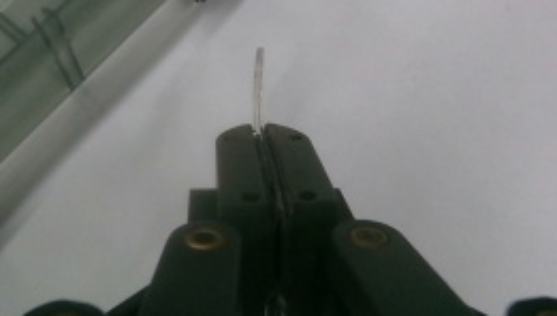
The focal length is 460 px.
The point at <551, 52> is at a depth of 17.9 cm.
The point at <538, 165> is at a depth of 16.7 cm.
The point at <56, 22> is at a depth of 9.7 cm.
The point at <101, 163> is at a depth of 13.1 cm.
